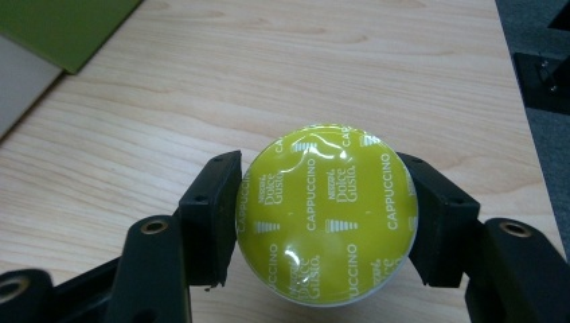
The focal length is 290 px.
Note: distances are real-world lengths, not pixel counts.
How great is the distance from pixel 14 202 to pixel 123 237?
62mm

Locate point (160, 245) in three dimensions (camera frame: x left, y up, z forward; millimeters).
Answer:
(26, -17, 60)

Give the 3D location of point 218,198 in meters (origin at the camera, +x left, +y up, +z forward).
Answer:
(0.016, -0.009, 0.072)

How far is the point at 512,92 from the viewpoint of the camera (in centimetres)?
19.8

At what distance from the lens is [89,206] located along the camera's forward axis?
14.5 cm

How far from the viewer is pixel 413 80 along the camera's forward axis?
20.1 centimetres

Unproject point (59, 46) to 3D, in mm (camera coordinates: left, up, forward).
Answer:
(138, 71, 178)

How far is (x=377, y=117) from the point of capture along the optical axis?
0.18 metres

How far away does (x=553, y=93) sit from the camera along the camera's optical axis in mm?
1103

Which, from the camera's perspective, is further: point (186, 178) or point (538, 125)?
point (538, 125)

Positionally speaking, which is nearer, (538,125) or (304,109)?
(304,109)

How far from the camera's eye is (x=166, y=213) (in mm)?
144

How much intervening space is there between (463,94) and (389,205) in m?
0.16

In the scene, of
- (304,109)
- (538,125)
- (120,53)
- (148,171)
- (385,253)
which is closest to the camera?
(385,253)

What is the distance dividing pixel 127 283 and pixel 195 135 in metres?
0.13

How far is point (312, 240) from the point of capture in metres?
0.08

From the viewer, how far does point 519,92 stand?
0.20m

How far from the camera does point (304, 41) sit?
0.729 ft

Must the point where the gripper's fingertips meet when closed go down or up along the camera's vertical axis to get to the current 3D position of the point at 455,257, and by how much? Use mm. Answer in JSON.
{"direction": "down", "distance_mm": 17}

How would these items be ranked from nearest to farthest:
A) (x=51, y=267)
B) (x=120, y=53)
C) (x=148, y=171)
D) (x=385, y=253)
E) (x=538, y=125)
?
1. (x=385, y=253)
2. (x=51, y=267)
3. (x=148, y=171)
4. (x=120, y=53)
5. (x=538, y=125)

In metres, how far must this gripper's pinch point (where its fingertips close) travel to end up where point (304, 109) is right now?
0.08

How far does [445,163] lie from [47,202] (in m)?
0.21

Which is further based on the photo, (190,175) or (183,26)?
(183,26)

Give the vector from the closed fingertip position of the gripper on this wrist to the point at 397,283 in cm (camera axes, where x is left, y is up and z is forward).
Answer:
(-4.1, -4.8, 1.7)

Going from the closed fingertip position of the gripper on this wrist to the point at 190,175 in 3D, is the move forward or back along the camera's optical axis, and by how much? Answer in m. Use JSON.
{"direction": "forward", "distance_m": 0.044}

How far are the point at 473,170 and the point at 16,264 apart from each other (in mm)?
232

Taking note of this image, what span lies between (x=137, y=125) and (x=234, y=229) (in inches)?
4.75
